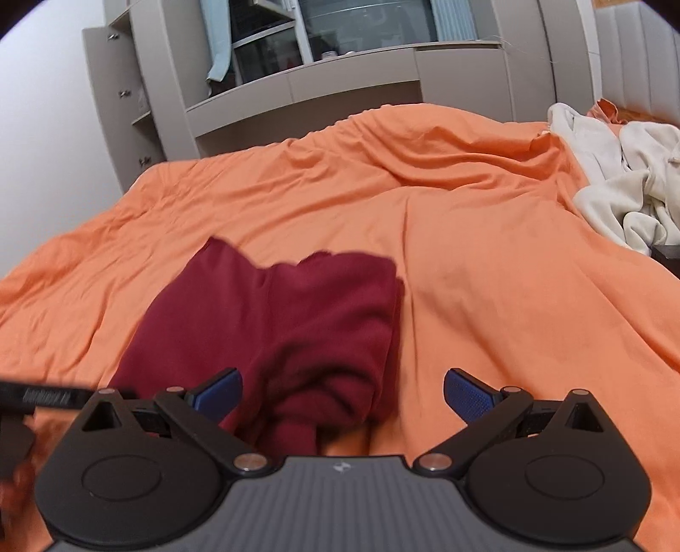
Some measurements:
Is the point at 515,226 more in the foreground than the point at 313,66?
Yes.

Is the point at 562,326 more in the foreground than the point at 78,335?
Yes.

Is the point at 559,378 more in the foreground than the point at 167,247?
Yes.

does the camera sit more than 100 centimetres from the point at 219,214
No.

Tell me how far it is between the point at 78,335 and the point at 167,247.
28.8 centimetres.

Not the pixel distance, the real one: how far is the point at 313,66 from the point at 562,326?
166.8 centimetres.

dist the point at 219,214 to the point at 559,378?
74.0 centimetres.

